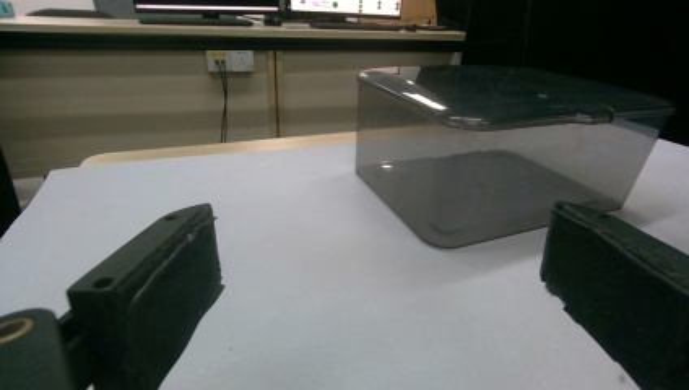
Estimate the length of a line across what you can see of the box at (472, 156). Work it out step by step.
Real size ~ 25.6 cm
Endpoints: (356, 156), (647, 156)
Size in the image = 647 - 356 = 291 px
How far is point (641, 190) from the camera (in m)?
0.371
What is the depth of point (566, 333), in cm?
19.9
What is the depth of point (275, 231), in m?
0.274
